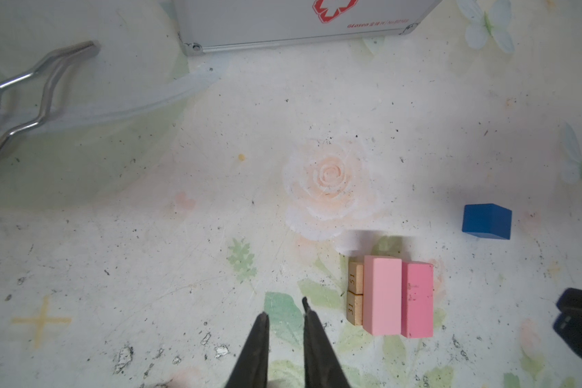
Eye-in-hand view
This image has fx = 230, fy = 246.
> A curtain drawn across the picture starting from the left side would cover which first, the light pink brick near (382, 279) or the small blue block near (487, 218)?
the light pink brick
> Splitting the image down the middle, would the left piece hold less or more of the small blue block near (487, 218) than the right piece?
less
